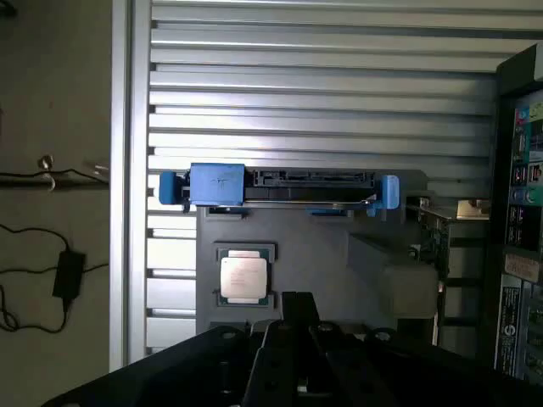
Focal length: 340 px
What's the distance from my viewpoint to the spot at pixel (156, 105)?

Somewhere near 32.5 cm.

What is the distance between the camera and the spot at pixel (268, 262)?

It's 30.6 cm away.

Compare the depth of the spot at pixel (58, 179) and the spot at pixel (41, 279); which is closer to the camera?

The spot at pixel (58, 179) is the nearer one.

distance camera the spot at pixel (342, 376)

It's 7.8 cm away.

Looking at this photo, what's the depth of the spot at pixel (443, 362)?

Approximately 8.6 cm.

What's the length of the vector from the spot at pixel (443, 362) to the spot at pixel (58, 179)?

About 58.1 cm apart.

